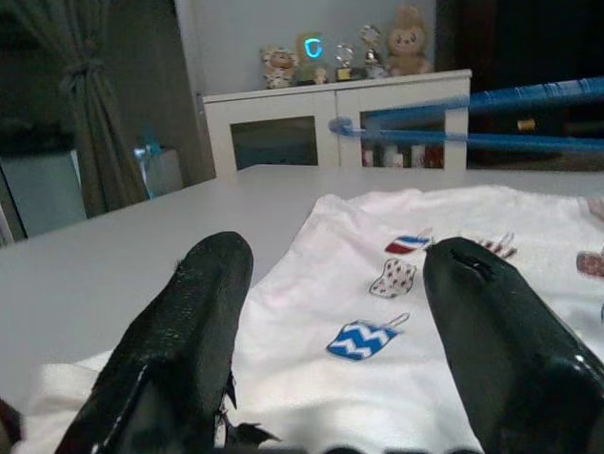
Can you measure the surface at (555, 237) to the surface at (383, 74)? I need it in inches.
32.8 inches.
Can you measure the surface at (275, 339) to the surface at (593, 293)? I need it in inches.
9.7 inches.
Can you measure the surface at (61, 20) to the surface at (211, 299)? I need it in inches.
63.8 inches.
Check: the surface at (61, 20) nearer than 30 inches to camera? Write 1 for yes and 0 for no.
0
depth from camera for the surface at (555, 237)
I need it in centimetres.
40.4 centimetres.
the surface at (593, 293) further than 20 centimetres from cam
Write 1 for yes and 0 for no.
1
